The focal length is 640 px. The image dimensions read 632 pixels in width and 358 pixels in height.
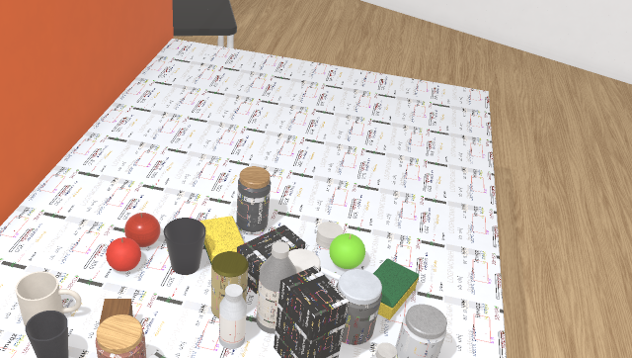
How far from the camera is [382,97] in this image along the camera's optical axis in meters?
1.968

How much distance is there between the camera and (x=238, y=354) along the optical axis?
3.692 ft

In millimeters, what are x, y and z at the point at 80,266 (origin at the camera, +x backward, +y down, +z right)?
(-1255, 175, -471)

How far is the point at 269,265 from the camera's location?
1.101m

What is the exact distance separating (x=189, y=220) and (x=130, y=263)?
14.2cm

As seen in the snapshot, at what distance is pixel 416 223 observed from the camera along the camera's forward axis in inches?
58.57

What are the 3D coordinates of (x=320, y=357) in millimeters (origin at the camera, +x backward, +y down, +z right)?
(-1070, 299, 8)

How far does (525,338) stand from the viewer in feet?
6.773

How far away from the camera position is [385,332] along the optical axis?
1207 mm

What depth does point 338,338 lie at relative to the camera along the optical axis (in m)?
1.071

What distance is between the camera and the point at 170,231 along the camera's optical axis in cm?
126.0

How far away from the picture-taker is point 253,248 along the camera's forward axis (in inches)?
48.89

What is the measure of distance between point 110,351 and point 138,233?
34.8 centimetres

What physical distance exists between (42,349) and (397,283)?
2.153 ft

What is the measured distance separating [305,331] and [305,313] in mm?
39

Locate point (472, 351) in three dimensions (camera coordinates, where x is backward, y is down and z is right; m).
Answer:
(-1.195, 0.318, 0.288)
